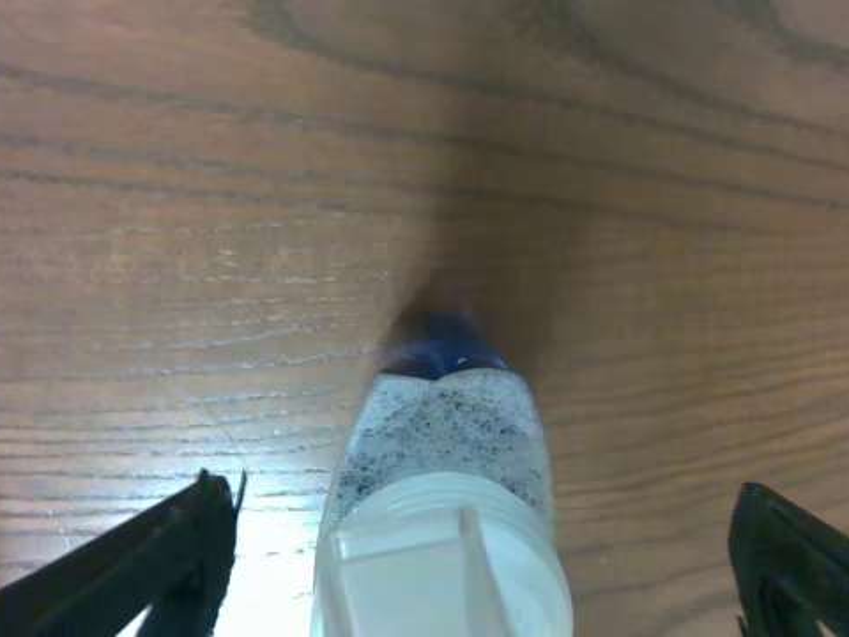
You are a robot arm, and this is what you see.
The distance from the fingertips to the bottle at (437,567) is 11 millimetres.
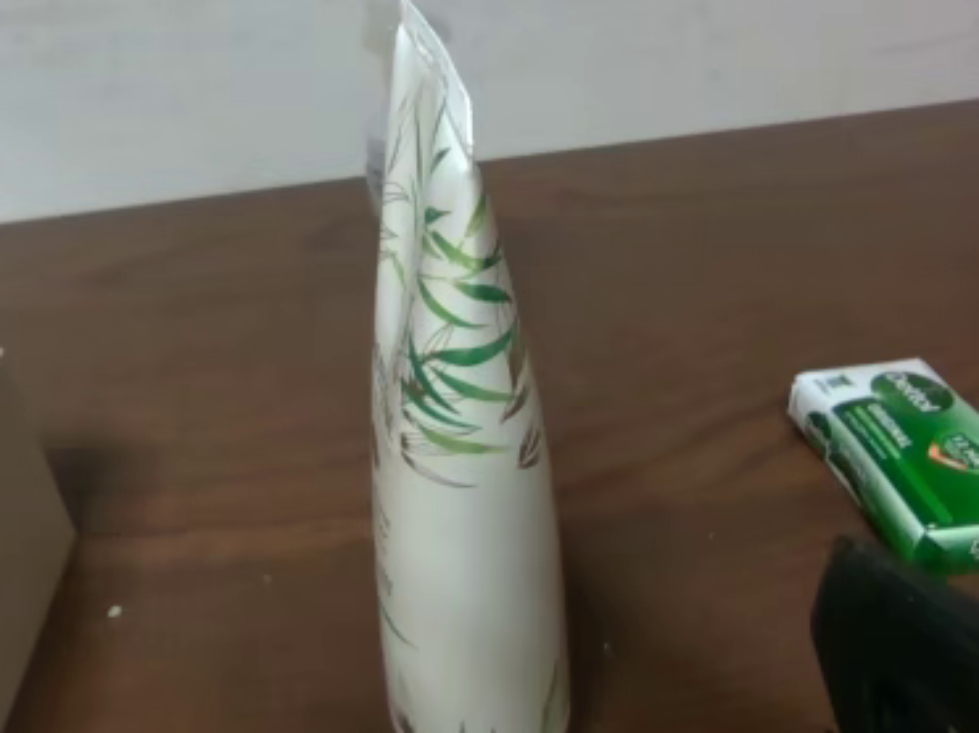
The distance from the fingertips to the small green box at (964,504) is 260 millimetres.
